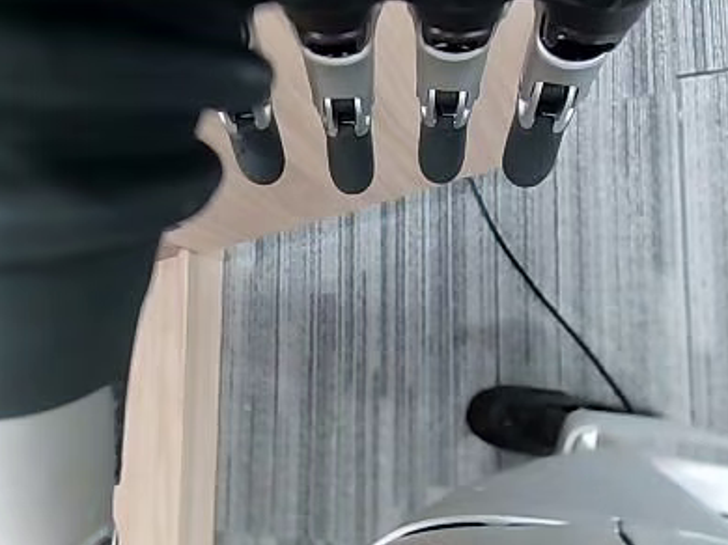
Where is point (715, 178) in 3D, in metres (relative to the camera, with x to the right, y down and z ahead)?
(0.337, -0.090, 0.601)

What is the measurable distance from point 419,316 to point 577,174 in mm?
221

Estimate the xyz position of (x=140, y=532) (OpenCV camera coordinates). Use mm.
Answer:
(-254, 297, 645)

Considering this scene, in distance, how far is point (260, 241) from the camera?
0.740 meters

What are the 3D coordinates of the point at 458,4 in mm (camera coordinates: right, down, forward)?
(12, -35, 81)

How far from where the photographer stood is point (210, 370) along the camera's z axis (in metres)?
0.701

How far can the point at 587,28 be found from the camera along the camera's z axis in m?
0.107

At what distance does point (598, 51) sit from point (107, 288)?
0.106 m

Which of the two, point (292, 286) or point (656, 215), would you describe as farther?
point (292, 286)

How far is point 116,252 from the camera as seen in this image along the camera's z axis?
60mm

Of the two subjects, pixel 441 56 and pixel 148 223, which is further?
pixel 441 56

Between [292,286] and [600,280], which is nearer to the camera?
[600,280]

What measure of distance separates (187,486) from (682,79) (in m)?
0.677

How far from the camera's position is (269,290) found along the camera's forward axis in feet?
2.374

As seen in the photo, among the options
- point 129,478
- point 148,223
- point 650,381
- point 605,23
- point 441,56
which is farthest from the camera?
point 129,478

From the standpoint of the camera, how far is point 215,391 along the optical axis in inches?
27.78

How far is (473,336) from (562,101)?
0.512 meters

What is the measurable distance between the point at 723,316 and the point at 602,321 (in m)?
0.103

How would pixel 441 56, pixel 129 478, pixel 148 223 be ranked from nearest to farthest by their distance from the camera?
pixel 148 223 < pixel 441 56 < pixel 129 478

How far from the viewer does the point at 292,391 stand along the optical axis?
2.266 feet

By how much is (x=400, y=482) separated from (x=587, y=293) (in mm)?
277

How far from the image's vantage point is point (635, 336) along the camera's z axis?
59.4cm

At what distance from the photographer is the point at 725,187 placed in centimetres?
59.7
